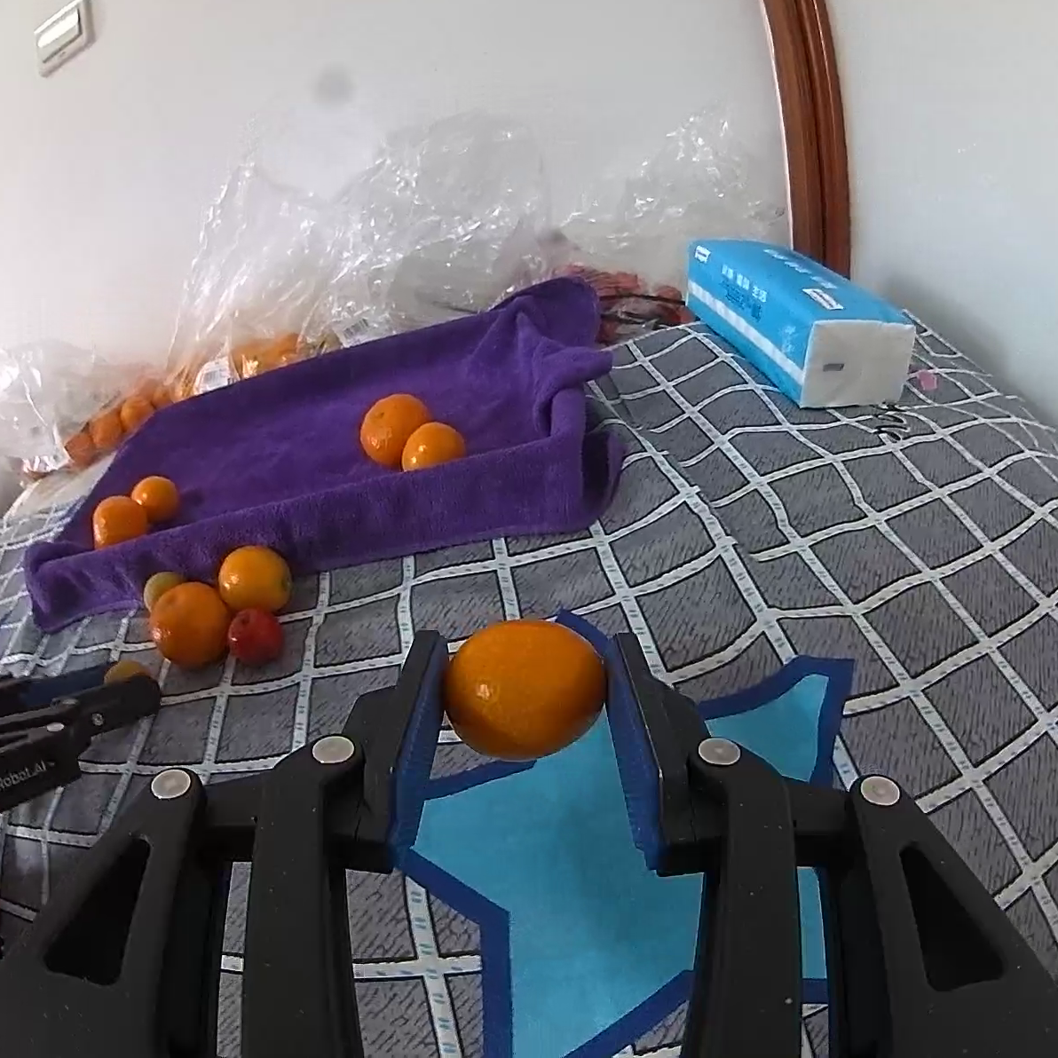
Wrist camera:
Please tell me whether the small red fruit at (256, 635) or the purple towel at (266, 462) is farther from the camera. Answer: The purple towel sits farther back.
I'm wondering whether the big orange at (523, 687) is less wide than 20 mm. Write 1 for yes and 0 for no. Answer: 0
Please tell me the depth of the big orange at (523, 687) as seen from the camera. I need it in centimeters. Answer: The depth is 9.8 cm.
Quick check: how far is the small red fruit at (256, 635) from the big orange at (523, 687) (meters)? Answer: My estimate is 0.152 m.
